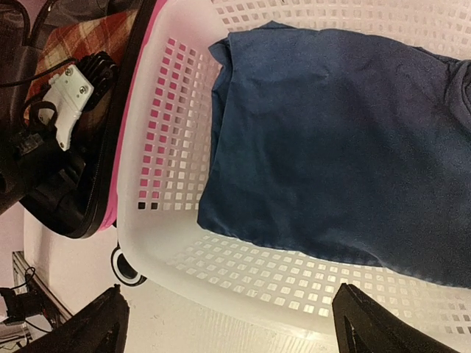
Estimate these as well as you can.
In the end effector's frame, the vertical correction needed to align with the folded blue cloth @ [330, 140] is 1in up.
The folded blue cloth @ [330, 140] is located 7in from the end effector's fingertips.
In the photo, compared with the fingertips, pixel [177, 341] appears lower.
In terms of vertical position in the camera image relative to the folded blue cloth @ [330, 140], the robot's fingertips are further down.
